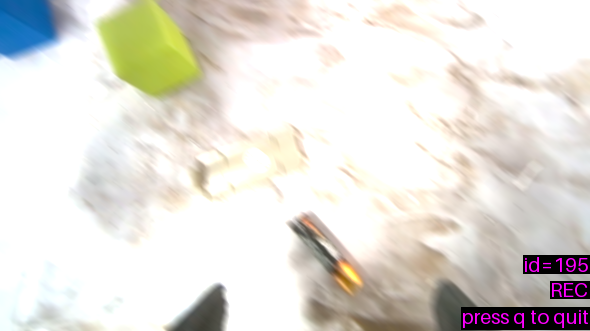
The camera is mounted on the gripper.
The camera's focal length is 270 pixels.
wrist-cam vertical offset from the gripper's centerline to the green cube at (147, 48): 6.9 cm up
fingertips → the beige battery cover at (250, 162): 7.9 cm
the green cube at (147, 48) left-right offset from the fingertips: 8.7 cm left
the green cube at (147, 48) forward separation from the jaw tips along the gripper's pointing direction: 7.4 cm
